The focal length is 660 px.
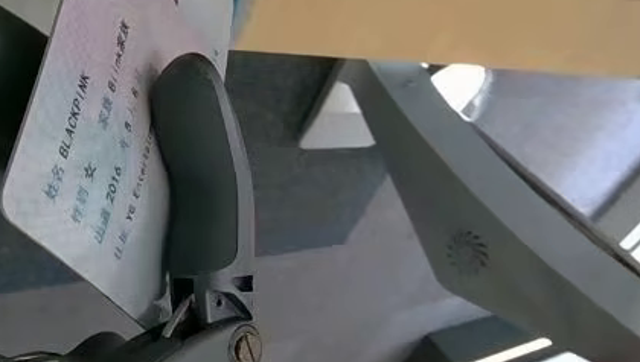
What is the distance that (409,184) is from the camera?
4.536ft

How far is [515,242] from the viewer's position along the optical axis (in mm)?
1224

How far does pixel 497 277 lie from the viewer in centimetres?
125.5

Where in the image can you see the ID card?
(108, 84)

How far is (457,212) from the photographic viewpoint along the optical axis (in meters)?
1.30

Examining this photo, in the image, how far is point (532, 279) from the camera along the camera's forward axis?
1211 mm
